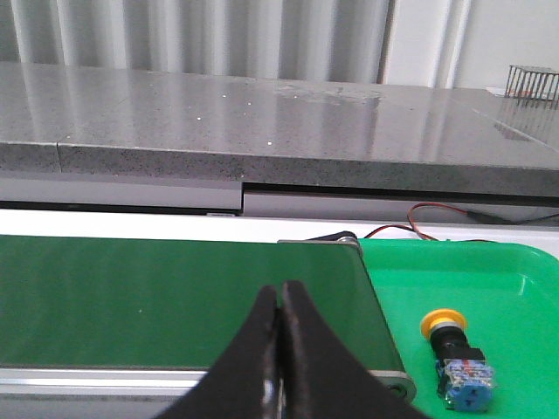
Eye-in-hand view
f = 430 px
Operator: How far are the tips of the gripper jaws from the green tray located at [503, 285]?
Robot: Approximately 17in.
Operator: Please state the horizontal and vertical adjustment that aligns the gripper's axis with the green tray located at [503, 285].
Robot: Right: 10in, then down: 7in.
